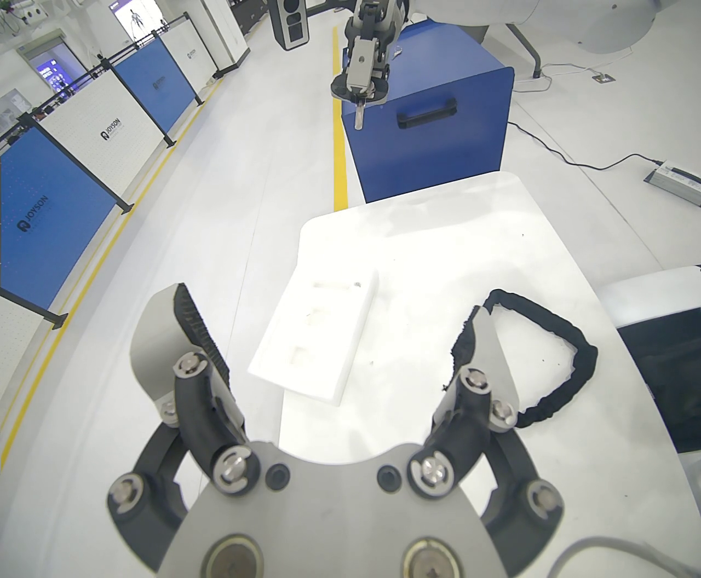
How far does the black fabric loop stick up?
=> 2.7 cm
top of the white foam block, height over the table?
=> 4.2 cm
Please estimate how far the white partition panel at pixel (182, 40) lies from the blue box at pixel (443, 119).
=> 574.3 cm
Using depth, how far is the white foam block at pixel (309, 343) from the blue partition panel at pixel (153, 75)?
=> 491.5 cm
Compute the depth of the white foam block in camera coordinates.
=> 54.1 cm
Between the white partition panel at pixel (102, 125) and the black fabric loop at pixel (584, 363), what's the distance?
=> 419.9 cm
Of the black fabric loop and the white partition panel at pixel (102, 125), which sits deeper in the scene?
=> The white partition panel
